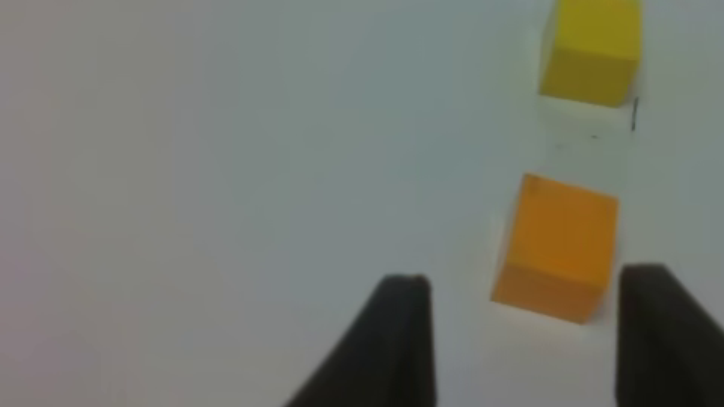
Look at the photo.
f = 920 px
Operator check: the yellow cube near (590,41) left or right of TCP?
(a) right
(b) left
a
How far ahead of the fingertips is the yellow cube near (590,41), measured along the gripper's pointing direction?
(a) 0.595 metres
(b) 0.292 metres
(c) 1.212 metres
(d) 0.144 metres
b
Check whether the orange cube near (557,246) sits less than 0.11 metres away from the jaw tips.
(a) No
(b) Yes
a
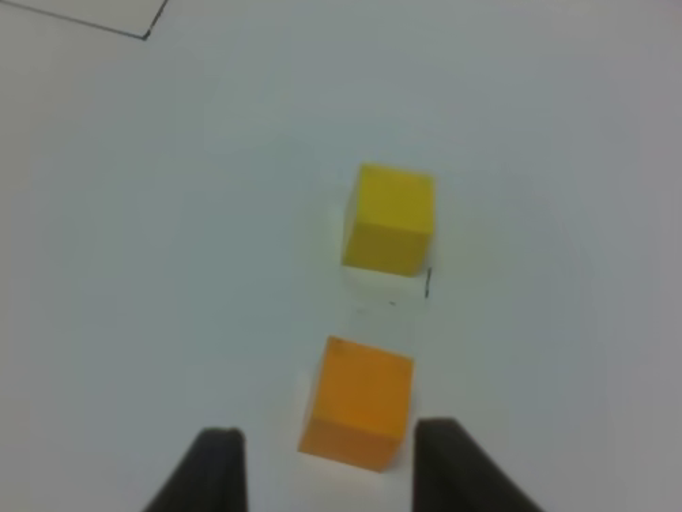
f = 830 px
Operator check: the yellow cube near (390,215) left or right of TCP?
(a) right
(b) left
a
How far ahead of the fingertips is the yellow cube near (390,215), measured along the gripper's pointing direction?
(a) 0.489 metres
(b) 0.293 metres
b
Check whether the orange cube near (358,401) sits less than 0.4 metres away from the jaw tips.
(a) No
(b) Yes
b
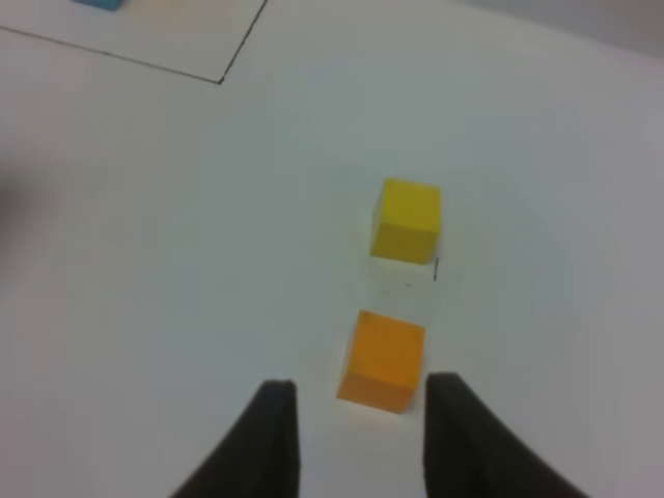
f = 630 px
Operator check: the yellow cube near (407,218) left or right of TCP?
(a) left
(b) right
b
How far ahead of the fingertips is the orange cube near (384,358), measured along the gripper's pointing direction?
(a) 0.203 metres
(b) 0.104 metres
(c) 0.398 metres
a
